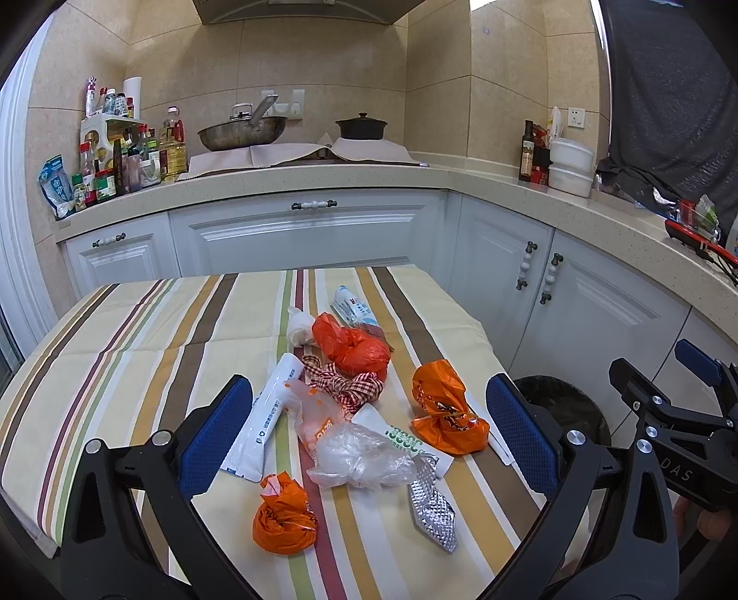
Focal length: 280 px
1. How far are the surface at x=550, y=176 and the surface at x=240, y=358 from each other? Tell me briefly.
About 1.082 m, straight-line.
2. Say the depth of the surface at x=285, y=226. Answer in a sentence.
It's roughly 0.705 m from the lens.
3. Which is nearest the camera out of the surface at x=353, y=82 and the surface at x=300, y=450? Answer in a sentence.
That would be the surface at x=300, y=450.
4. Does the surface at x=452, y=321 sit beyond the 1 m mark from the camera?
no
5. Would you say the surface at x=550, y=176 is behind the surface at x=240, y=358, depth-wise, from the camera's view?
yes
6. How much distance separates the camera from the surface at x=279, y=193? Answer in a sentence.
The depth is 0.654 m.
